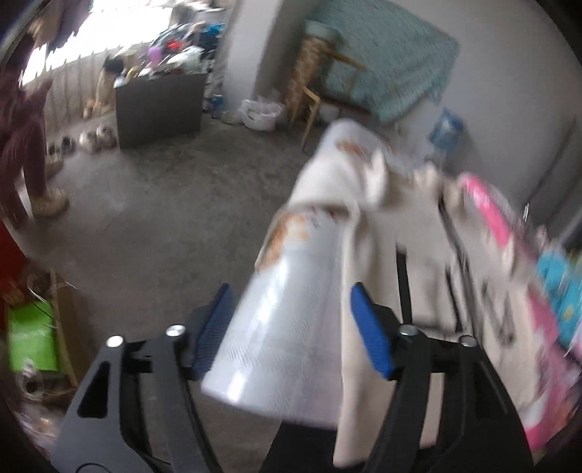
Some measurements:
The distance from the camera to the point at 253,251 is 0.83 m.
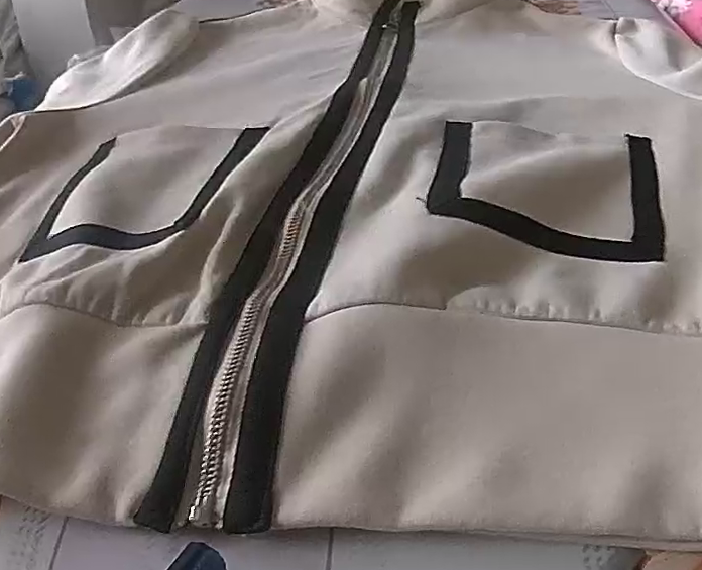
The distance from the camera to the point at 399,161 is 0.32 m.
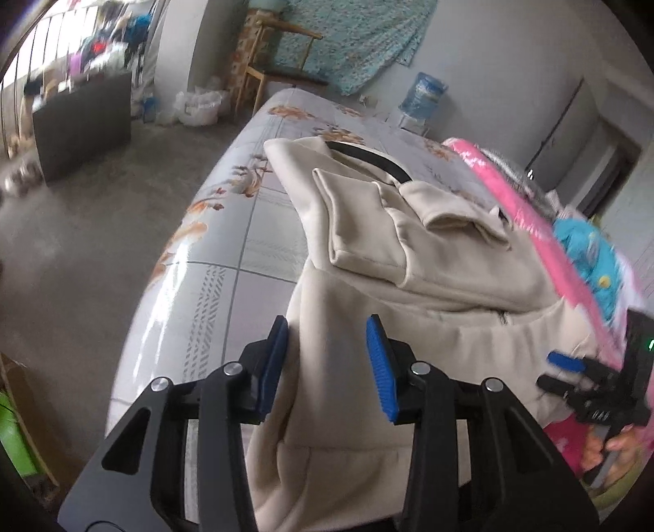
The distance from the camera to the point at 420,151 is 0.56 m.
